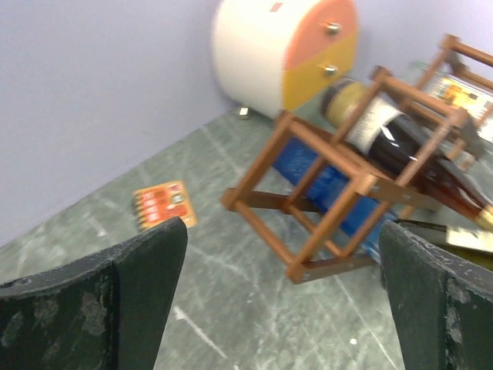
**Which horizontal direction in the camera image points from the orange notebook toward the bottle at (387, 136): left or right?**
Right

**Swiping the bottle at (387, 136) toward the gripper: right or left, from the camera's view?**
Left

**Trimming the image upward from its lower edge, which of the orange notebook or the bottle at (387, 136) is the first to be trimmed off?**
The orange notebook

**If you push the orange notebook sideways from its left side, as seen from the camera, does it move toward the gripper or away from the gripper?**
Toward the gripper

